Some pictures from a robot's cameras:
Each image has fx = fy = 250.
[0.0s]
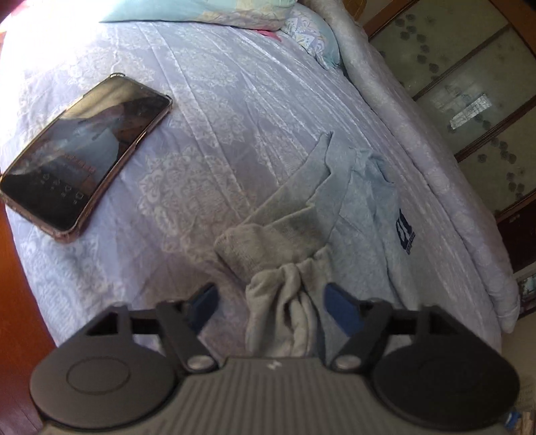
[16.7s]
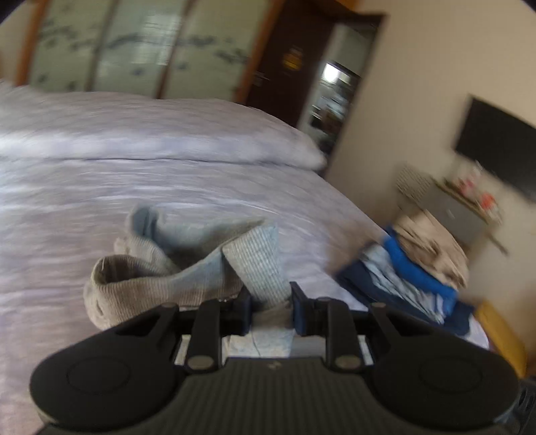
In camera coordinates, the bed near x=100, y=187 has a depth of 51 cm.
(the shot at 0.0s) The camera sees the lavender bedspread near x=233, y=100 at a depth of 29 cm.
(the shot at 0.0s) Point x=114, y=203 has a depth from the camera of 14 cm.
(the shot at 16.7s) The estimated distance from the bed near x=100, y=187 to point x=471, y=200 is 155 cm.
